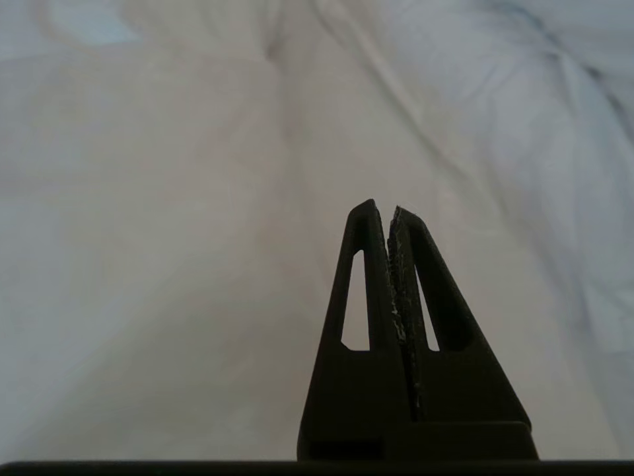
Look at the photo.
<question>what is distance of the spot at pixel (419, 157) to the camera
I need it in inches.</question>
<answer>14.2</answer>
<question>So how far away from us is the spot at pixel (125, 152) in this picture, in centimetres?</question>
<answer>24.8</answer>
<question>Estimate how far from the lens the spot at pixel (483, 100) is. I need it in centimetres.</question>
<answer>30.0</answer>
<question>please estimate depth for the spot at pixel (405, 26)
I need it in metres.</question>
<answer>0.394</answer>
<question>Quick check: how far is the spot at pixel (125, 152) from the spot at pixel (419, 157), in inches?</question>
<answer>8.9</answer>
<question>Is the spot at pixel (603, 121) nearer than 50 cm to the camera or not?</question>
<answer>Yes.</answer>
